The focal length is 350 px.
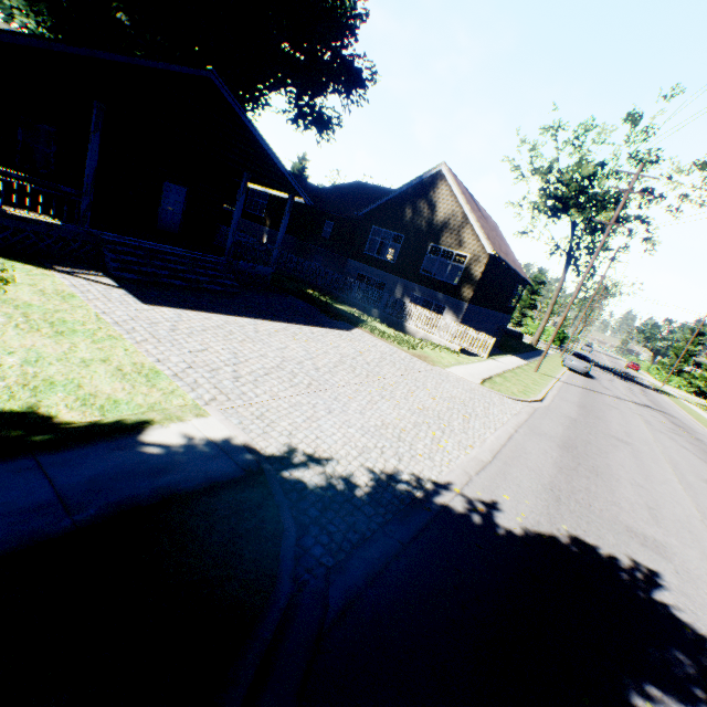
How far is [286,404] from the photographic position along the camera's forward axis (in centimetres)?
672

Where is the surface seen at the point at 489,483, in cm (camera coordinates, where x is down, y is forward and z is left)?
(239, 652, -251)

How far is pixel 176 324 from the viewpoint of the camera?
876cm

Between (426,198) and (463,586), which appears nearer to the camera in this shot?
(463,586)

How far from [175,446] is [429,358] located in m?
12.1

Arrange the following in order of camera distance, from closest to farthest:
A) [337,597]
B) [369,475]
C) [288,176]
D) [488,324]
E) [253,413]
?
1. [337,597]
2. [369,475]
3. [253,413]
4. [288,176]
5. [488,324]

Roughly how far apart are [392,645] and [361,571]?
72 centimetres

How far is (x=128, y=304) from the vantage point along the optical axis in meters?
8.93

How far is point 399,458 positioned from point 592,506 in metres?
4.28

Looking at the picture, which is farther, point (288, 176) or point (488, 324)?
point (488, 324)

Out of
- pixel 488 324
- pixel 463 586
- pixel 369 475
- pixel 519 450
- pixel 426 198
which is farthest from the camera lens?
pixel 488 324

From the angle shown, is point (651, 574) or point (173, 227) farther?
point (173, 227)

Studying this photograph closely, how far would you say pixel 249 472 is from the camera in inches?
176

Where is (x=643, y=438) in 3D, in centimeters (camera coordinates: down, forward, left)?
(353, 1476, -1211)

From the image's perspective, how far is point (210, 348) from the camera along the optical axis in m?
8.05

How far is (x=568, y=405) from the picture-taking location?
51.9 ft

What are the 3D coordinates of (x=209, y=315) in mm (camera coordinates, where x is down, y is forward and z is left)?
(-1114, 10336, 4215)

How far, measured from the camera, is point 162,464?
411cm

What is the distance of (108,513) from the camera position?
3301 millimetres

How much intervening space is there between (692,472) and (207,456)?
15.9 m

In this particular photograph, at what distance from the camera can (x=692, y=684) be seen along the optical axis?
151 inches

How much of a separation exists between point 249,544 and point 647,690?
4289mm

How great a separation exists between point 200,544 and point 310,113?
1623 inches
